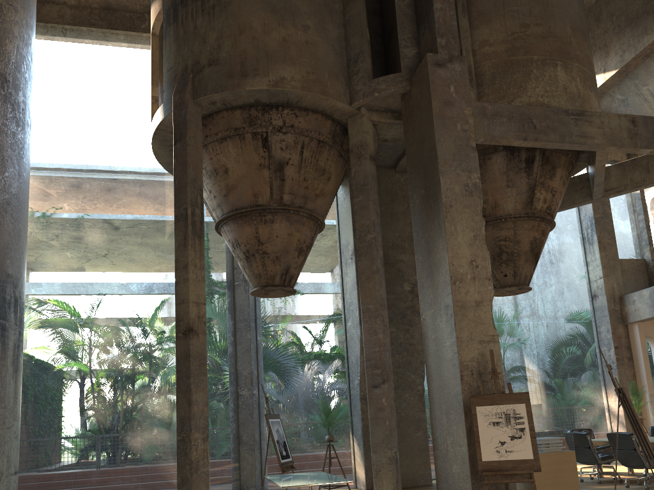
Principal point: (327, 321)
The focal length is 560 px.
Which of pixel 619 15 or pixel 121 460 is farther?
pixel 121 460

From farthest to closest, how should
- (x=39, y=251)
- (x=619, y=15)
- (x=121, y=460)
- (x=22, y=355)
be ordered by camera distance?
(x=39, y=251), (x=121, y=460), (x=619, y=15), (x=22, y=355)

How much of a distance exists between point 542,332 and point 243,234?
50.6 metres

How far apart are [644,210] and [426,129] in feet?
31.8

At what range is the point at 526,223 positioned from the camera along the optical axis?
10505mm

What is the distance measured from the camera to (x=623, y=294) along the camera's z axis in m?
14.4

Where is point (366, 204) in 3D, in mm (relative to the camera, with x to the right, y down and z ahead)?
(643, -1876, 9043)

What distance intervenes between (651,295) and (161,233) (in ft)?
136

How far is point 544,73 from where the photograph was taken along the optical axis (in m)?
9.74

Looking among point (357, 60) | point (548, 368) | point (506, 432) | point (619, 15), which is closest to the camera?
point (506, 432)

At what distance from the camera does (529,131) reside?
9.32 metres

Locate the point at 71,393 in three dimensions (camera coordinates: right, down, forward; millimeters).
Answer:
(-10572, 3027, 23198)

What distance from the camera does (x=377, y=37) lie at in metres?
12.2

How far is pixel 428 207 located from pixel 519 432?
3430 mm

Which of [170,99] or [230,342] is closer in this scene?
[170,99]

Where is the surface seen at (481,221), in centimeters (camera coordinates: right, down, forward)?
(214, -138, 777)

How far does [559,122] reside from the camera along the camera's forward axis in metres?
9.51

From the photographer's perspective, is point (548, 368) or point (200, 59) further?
point (548, 368)

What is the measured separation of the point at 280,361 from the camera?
141 ft

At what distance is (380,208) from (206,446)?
19.8 feet

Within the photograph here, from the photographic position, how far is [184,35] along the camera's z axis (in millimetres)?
8978

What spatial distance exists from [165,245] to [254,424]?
40.2 m

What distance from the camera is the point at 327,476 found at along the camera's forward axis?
8.20 meters
